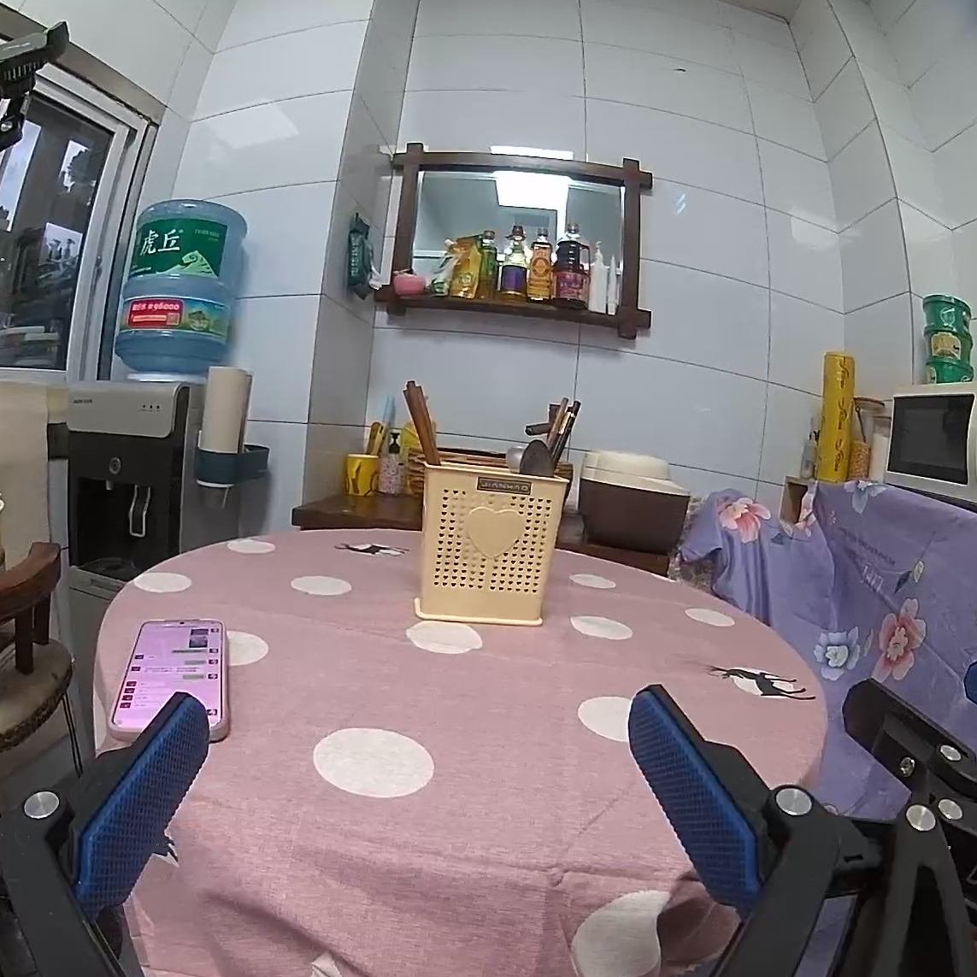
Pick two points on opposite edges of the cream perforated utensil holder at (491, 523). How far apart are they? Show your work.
Actual size ≈ 13.2 cm
Opposite edges: (422, 540), (553, 550)
Apparent size = √((553 − 422)² + (550 − 540)²) = 131 px
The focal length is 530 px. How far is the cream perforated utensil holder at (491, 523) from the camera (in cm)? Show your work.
Distance from the camera = focal length × actual size / apparent size = 530 × 13.2 / 131 = 53.4 cm
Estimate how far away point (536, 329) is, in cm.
136.6
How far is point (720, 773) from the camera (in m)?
0.074
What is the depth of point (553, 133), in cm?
121.0
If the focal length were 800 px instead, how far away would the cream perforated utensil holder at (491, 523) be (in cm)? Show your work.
Distance from the camera = focal length × actual size / apparent size = 800 × 13.2 / 131 = 80.6 cm
